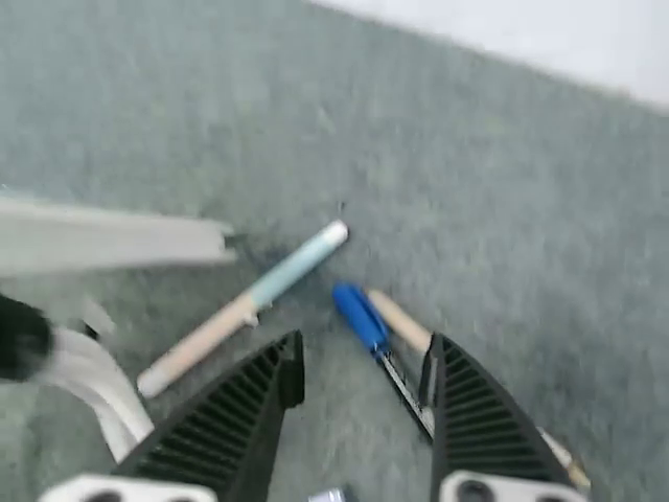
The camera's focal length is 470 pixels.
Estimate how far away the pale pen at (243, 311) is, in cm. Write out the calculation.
Physical span ≈ 14.5 cm
Edge pixels: (142, 392), (348, 228)
Span in pixels = sqrt((348 - 142)^2 + (392 - 228)^2) = 263 px
Depth = focal length * physical span / span in pixels = 470 * 14.5 / 263 = 25.9 cm
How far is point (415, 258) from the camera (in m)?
0.283
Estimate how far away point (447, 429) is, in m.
0.090
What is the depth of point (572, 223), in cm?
29.0
